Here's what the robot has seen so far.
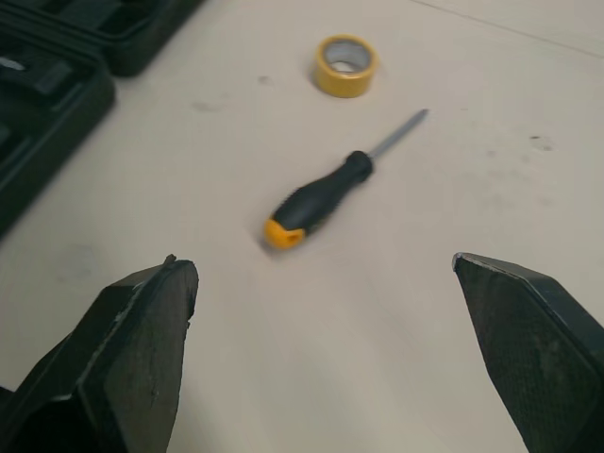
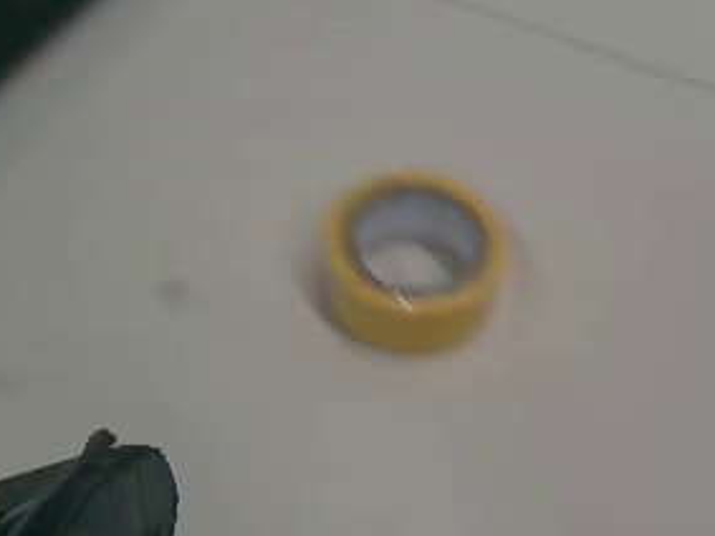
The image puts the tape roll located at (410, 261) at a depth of 26.2 cm.
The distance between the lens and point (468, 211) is 25.9 cm.
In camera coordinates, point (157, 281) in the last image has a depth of 25.8 cm.
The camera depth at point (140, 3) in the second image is 33.1 cm.
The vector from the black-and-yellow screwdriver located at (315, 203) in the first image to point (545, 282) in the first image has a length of 15.2 cm.
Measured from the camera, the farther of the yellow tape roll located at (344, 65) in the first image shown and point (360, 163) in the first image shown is the yellow tape roll located at (344, 65) in the first image shown.
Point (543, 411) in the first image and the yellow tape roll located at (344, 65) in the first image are 27.1 cm apart.
